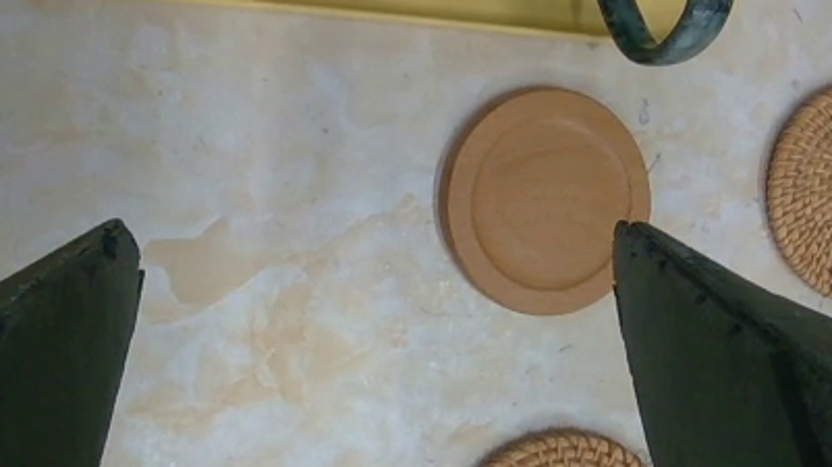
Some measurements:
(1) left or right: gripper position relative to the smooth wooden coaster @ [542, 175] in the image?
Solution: Left
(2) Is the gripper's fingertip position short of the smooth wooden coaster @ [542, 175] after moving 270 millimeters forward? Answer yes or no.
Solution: No
